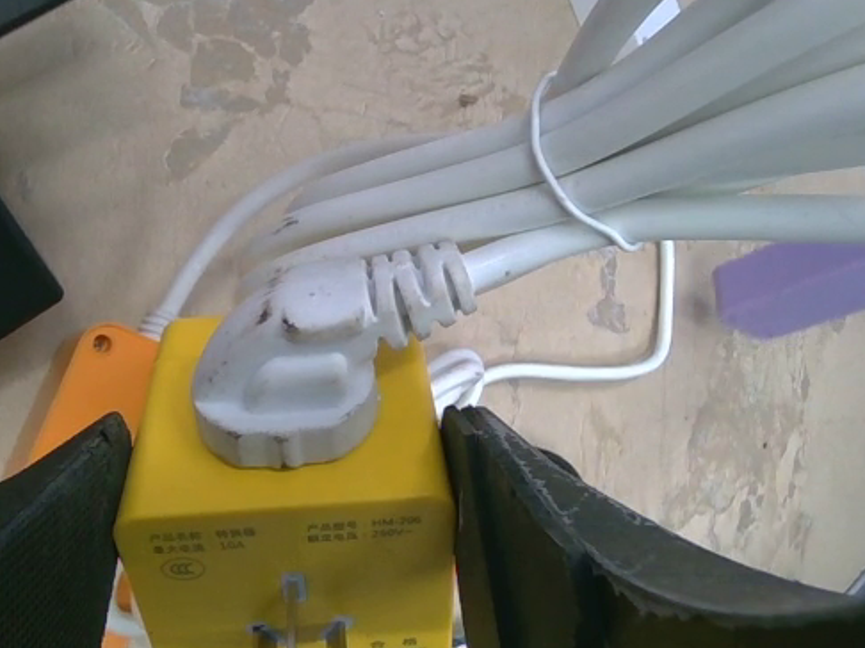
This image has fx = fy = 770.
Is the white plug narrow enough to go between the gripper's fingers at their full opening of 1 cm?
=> No
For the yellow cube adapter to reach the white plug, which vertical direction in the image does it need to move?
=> Up
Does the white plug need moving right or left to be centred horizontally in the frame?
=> Right
